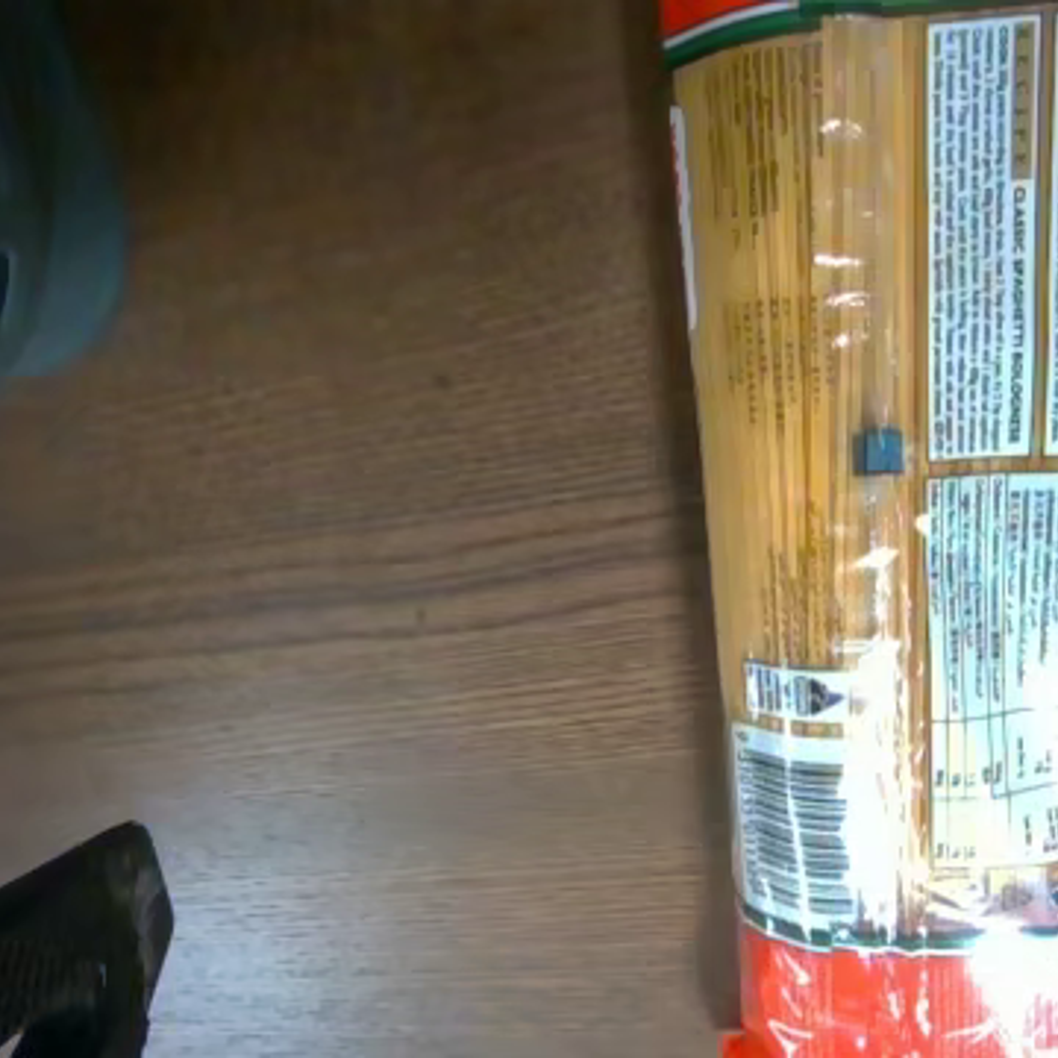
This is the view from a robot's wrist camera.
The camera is 8.4in above the table.
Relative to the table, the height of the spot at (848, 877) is 1.4in.
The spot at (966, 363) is 1.3in above the table.
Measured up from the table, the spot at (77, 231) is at 0.8in.
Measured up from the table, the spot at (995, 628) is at 1.2in.
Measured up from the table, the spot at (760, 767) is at 1.2in.
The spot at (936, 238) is 1.3in above the table.
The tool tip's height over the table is 5.2in.
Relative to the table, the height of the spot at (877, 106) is 1.4in.
